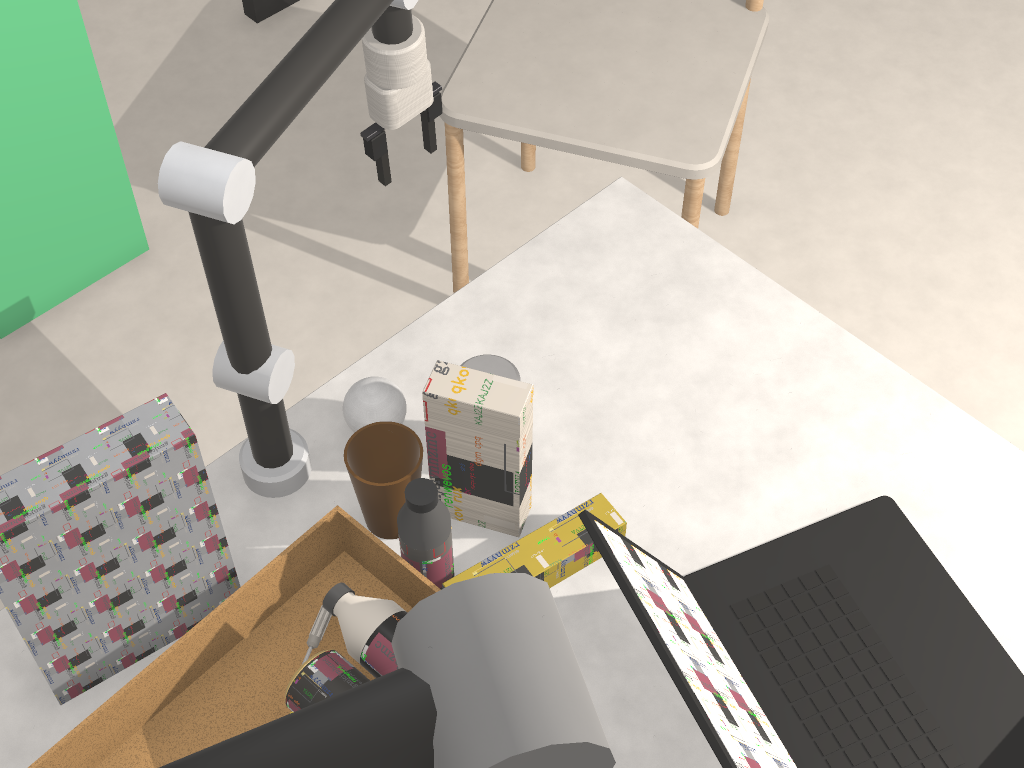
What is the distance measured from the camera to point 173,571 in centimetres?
128.1

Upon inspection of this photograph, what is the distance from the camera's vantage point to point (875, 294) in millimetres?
2525

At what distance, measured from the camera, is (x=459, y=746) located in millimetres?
613

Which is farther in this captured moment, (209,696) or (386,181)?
(386,181)

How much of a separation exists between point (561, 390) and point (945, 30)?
6.029 feet

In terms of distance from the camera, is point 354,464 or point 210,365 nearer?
point 354,464

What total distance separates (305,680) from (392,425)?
262 mm

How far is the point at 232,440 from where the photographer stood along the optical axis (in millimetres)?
2329

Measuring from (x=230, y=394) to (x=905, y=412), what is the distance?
4.077ft

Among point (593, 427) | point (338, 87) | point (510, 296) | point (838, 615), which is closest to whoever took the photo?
point (838, 615)

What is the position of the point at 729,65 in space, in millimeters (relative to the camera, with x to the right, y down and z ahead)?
(337, -494, 2205)

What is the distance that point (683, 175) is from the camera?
6.820ft

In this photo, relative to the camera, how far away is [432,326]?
1.604m

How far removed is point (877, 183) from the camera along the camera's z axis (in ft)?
8.863

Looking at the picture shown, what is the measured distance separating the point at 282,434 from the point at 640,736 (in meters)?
0.453

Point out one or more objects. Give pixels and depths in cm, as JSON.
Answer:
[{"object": "box", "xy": [111, 547], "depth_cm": 120.4}, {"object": "laptop", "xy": [829, 649], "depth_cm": 133.6}]

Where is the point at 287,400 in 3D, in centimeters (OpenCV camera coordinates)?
(-37.6, 2.8, 238.0)

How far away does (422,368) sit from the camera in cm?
156.6
